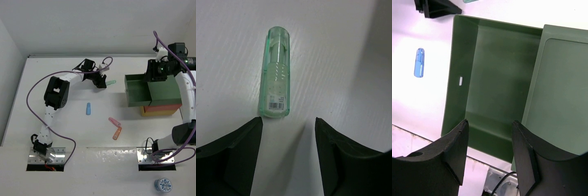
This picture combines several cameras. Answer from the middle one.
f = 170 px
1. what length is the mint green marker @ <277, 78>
roughly 88 mm
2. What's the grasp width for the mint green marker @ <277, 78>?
roughly 26 mm
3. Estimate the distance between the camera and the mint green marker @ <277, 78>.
roughly 153 mm
